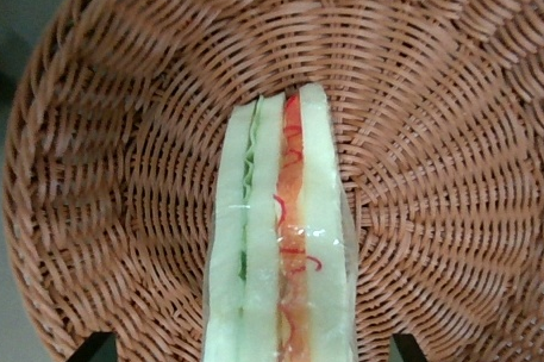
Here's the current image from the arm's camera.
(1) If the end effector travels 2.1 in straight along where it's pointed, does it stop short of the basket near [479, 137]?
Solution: yes
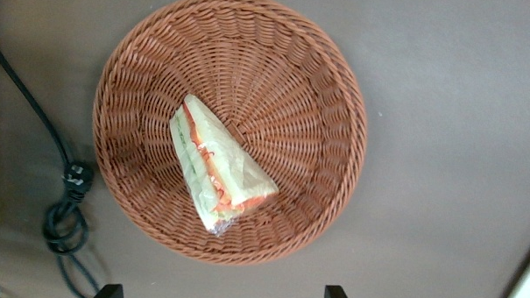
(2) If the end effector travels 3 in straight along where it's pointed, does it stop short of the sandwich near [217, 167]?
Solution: yes
